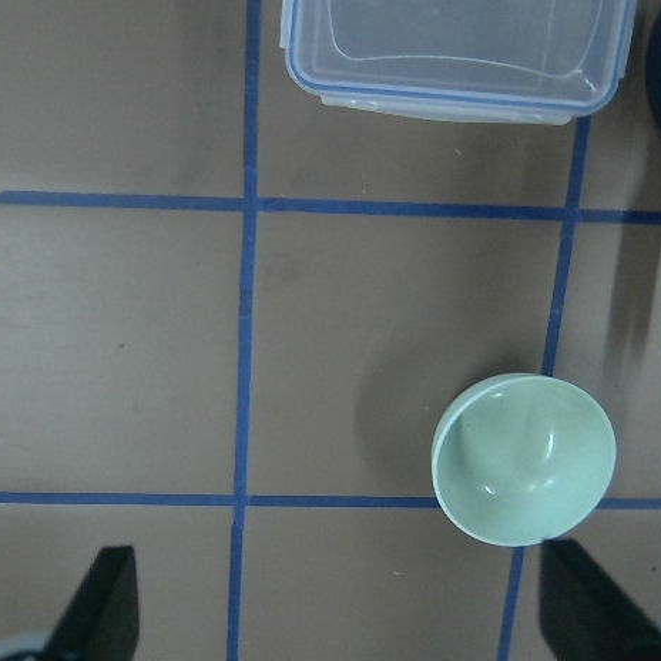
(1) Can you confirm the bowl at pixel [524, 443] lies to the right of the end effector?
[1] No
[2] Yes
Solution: 2
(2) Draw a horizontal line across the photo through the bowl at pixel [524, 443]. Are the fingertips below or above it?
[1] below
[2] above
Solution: 1
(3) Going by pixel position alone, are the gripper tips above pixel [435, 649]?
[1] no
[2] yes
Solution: 2
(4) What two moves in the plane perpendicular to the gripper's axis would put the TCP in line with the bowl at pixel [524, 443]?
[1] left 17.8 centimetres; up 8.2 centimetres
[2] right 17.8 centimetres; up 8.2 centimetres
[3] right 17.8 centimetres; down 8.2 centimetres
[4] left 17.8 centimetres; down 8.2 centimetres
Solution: 3
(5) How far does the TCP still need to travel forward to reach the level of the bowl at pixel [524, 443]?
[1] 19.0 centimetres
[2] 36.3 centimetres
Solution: 2
